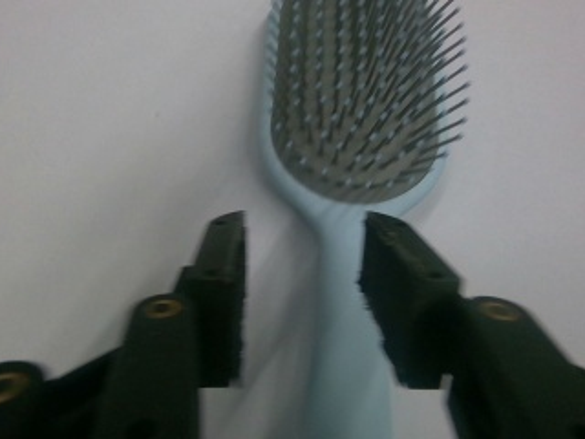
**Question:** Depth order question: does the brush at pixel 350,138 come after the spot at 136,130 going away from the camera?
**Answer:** No.

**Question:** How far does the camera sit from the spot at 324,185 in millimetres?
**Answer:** 141

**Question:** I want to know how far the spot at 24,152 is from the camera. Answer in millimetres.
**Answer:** 162

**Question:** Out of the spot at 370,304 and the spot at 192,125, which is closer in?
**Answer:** spot at 370,304

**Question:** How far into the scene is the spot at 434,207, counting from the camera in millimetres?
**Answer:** 161

